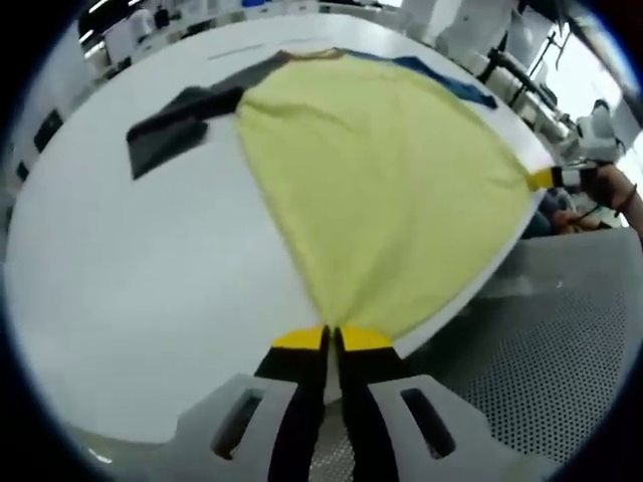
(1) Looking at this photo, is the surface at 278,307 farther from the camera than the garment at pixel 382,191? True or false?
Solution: False.
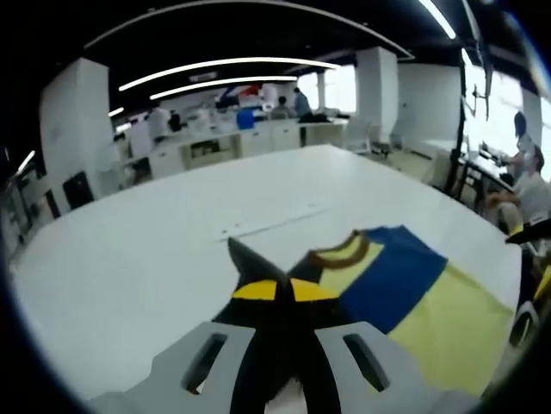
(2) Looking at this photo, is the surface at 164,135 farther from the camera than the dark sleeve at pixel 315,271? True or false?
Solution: True.
